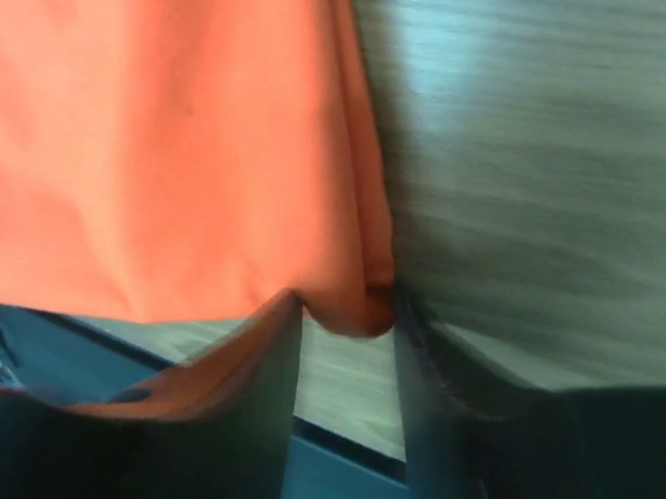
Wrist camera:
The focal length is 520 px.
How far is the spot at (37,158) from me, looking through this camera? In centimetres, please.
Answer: about 18.6 centimetres
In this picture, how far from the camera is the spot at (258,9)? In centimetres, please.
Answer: about 11.0 centimetres
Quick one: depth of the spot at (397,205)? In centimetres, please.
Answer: about 12.9 centimetres
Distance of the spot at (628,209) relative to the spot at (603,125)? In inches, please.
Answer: about 0.7 inches
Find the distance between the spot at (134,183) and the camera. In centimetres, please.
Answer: about 15.9 centimetres
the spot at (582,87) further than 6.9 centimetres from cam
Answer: yes
